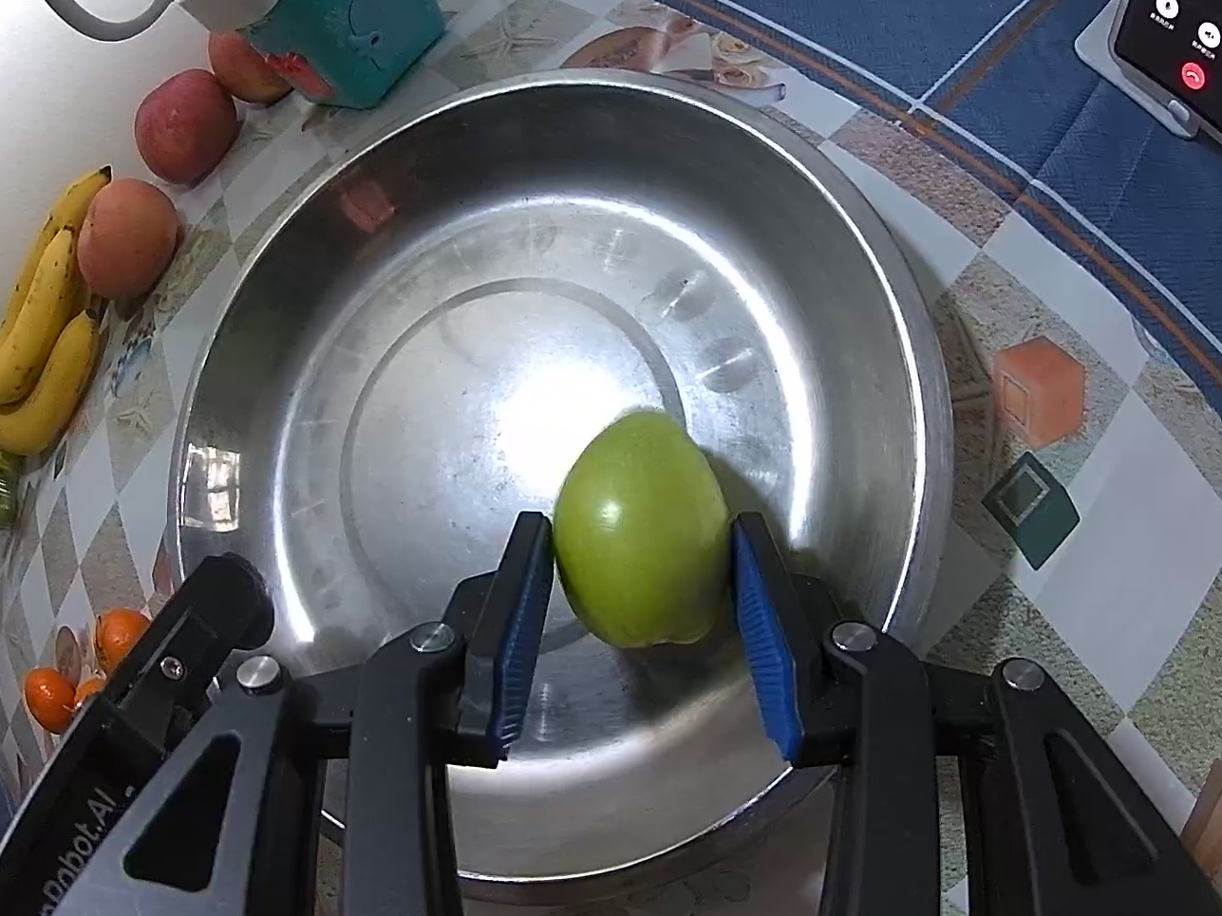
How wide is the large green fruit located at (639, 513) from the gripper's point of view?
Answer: approx. 35 millimeters
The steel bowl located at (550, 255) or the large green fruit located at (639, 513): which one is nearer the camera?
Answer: the large green fruit
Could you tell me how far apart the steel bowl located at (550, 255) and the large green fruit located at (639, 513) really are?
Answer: approx. 104 millimeters
